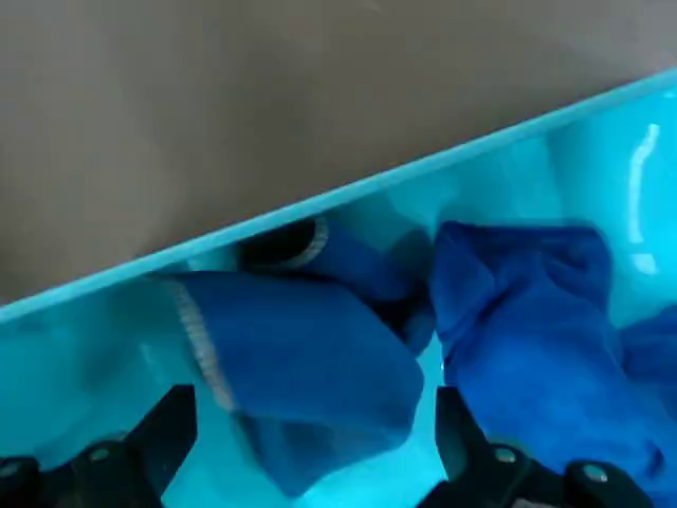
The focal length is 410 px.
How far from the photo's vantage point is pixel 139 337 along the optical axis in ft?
0.672

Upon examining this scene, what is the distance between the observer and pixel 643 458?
0.511ft

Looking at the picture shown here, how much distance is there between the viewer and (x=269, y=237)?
0.197 metres

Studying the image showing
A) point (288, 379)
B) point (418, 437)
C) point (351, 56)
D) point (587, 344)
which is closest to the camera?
point (288, 379)

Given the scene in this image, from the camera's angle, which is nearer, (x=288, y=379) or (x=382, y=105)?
(x=288, y=379)

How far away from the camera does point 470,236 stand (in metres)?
0.200

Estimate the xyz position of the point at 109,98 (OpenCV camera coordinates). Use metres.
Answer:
(-0.107, -0.075, 0.189)

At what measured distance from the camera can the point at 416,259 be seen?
21.1cm

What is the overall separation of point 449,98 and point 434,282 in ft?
0.287

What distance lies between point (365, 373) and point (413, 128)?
0.117 metres

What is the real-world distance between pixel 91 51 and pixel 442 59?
6.32 inches

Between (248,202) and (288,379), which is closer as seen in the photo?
(288,379)

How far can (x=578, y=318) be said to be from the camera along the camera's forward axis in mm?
170

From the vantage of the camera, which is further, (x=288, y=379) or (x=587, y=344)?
(x=587, y=344)

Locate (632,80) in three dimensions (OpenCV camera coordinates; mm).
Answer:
(139, -85, 194)

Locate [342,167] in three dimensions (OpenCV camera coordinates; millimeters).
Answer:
(1, -45, 200)

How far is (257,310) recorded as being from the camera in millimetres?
143

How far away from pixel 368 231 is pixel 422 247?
2.9cm

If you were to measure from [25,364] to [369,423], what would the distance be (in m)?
0.130

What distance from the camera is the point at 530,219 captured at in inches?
8.21

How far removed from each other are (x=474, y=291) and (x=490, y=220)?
48mm

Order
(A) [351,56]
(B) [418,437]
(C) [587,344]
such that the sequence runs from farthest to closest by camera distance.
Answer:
(B) [418,437] > (A) [351,56] > (C) [587,344]

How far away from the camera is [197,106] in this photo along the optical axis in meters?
0.191
